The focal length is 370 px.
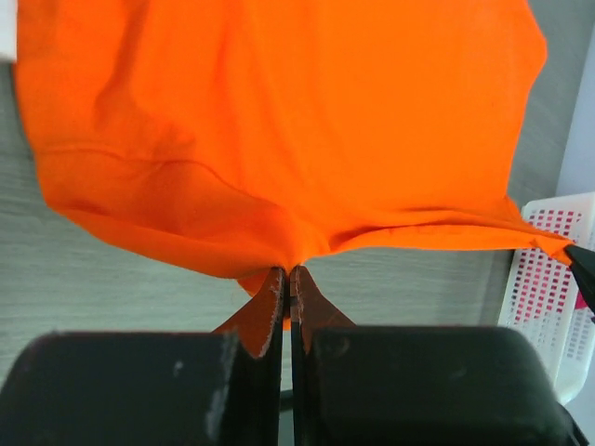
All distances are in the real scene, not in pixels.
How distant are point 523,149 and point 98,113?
0.619 metres

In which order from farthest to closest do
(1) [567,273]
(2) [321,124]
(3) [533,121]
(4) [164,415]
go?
1. (3) [533,121]
2. (1) [567,273]
3. (2) [321,124]
4. (4) [164,415]

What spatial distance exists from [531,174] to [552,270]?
171 millimetres

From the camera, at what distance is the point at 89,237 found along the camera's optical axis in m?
0.217

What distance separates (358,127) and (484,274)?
36.6 cm

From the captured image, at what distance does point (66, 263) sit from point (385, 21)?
1.087 ft

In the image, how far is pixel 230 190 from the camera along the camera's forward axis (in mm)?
263

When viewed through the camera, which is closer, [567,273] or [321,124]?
[321,124]

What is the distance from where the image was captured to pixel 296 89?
28.8 centimetres

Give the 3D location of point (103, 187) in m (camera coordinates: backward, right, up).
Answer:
(-0.210, -0.113, 0.022)

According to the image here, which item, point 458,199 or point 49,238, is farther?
point 458,199

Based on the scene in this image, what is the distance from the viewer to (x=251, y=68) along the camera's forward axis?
25.9 centimetres

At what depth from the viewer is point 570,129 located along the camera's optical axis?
2.359 ft

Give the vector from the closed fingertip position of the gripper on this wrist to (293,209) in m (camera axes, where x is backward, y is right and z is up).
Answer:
(-0.156, -0.001, 0.031)

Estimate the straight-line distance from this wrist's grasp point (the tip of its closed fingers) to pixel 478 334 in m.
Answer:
0.117

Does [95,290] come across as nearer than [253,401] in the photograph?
No

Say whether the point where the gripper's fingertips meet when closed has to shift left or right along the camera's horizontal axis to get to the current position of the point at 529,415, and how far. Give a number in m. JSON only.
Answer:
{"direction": "right", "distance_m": 0.022}

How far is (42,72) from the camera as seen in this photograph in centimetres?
18.6

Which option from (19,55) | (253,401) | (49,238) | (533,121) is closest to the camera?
(253,401)

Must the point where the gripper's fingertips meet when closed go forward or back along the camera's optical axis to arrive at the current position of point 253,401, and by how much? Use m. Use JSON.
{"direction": "back", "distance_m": 0.099}

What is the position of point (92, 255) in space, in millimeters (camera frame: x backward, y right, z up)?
(-220, -125, -18)

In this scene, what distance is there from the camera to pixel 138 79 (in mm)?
212

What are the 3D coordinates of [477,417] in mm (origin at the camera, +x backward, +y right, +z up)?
(-29, 15, -16)

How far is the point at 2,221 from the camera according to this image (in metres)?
0.190

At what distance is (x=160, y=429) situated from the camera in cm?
2.9

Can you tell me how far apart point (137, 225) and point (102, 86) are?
0.081m

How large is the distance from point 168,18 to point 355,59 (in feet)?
0.550
